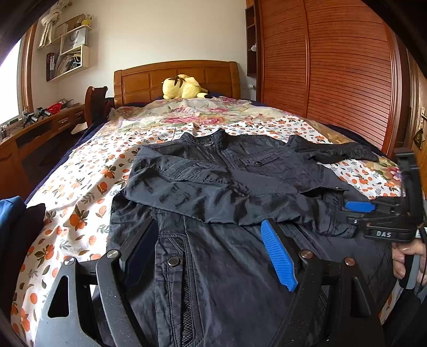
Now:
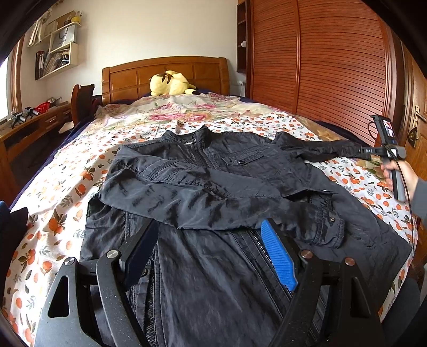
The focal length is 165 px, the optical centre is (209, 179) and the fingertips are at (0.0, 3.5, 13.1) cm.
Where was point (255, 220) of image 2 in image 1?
[277, 214]
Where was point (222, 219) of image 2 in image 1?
[247, 214]
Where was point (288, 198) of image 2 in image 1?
[304, 194]
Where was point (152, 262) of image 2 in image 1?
[183, 253]
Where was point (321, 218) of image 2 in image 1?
[334, 213]
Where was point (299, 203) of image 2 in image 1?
[314, 199]
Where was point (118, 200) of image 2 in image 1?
[144, 197]
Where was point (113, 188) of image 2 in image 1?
[138, 186]
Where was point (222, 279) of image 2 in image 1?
[252, 265]
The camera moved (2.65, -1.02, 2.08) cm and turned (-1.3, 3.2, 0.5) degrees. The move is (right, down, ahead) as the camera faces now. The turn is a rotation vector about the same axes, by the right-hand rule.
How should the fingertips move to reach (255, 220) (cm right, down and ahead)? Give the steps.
Match in image 1: (277, 214)
Lens distortion: too large to triangulate
Depth by eye ≈ 21.9 cm
Right of the camera ≈ 6.4 cm
Down from the camera ≈ 5.7 cm
Offset = (right, down, depth) − fingertips = (6.4, 5.7, 21.9) − (0.0, 3.5, 13.1) = (6.4, 2.2, 8.8) cm
Would the fingertips close on that exact spot? no
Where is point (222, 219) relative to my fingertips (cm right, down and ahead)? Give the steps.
Match in image 1: (247, 214)
Lens distortion: too large to triangulate
Depth by eye ≈ 23.0 cm
Right of the camera = (x − centre x) × depth / focal length = (222 − 209) × 23.0 / 165 = 1.8 cm
Down from the camera = (y − centre y) × depth / focal length = (219 − 179) × 23.0 / 165 = 5.6 cm
Offset = (right, down, depth) − fingertips = (1.8, 5.6, 23.0) − (0.0, 3.5, 13.1) = (1.8, 2.1, 9.9) cm
Would the fingertips close on that exact spot? no
